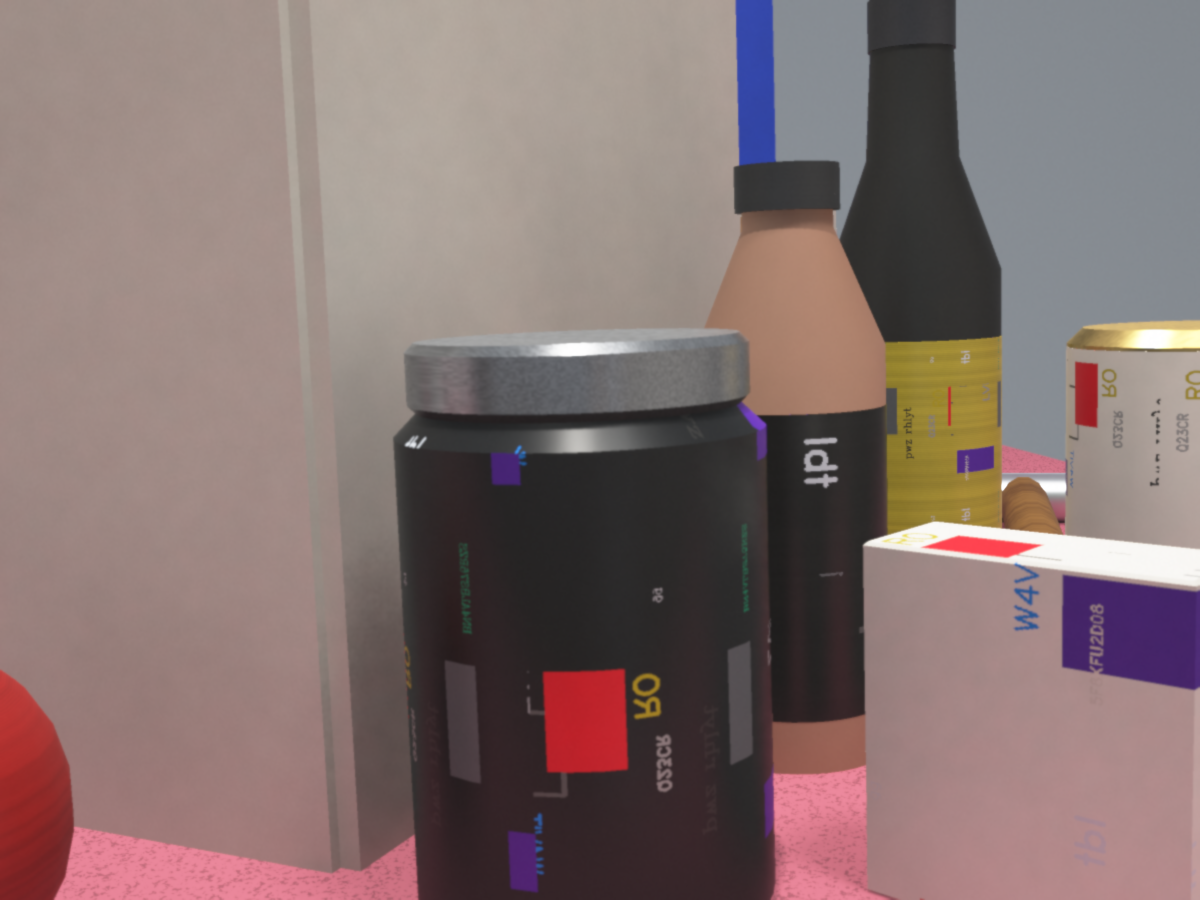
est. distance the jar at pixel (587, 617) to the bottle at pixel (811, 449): 5.2 inches
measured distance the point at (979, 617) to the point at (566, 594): 3.5 inches
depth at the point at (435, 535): 10.8 inches
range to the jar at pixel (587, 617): 10.4 inches
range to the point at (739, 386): 11.1 inches
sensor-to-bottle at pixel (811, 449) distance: 14.8 inches
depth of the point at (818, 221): 15.2 inches
